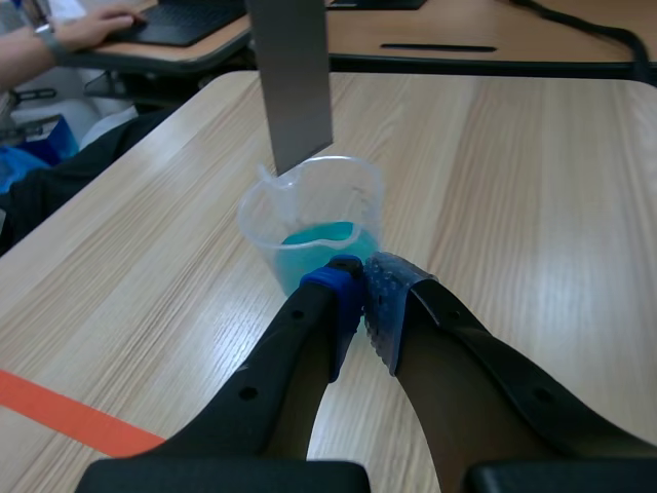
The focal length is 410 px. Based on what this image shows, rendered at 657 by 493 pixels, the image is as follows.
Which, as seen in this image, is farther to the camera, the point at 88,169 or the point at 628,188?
the point at 88,169

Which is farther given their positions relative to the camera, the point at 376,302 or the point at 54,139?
the point at 54,139

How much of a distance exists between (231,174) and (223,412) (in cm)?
40.5

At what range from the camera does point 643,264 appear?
0.950ft

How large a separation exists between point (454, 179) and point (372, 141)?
0.366ft

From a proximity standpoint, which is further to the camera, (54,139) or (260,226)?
(54,139)

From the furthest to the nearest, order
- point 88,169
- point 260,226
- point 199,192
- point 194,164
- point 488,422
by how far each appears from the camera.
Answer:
point 88,169, point 194,164, point 199,192, point 260,226, point 488,422

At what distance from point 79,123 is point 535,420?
2360 millimetres

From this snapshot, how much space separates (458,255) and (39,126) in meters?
2.099

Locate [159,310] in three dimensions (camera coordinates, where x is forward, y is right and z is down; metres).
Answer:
(0.320, -0.137, 0.044)

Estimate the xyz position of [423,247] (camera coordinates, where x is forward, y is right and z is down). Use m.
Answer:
(0.329, 0.074, -0.006)

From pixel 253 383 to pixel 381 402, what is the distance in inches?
7.58

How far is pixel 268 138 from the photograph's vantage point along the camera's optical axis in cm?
48.4

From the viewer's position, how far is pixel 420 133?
44.9 centimetres

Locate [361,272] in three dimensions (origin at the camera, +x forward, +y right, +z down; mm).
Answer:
(122, 9, 5)

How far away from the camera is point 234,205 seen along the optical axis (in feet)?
1.314

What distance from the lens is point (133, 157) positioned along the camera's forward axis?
0.495 meters

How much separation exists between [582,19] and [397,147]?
436mm

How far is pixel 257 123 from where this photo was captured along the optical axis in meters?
0.512

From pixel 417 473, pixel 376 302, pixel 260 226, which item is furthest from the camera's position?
pixel 260 226

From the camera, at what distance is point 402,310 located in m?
0.103

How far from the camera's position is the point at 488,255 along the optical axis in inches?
12.38

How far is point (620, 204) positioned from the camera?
33.3cm
